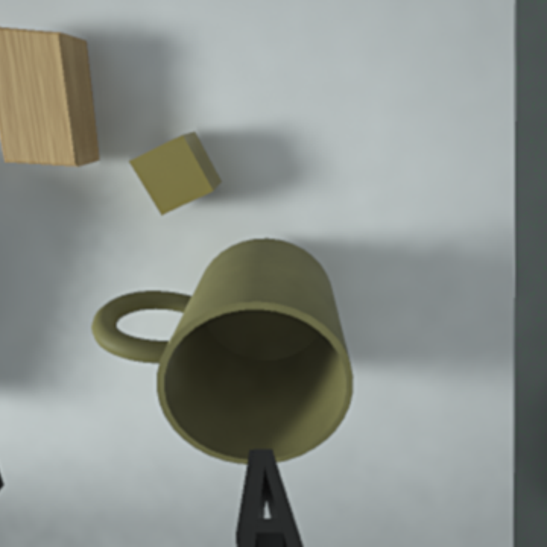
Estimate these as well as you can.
Prompt: Determine if the block located at [41, 96] is positioned left of the end effector. True or false?
Response: True

Prompt: hmm, the mug located at [245, 353]... left of my hand or right?
Response: right

Prompt: Vertically, in the tool's frame, how far is it from the tool tip's line to the block located at [41, 96]? (Unit: centimetres) Number only. Count down as positive.
Response: -9.6

Prompt: Up or down in the image to point at the cube located at [177, 172]?
Response: up

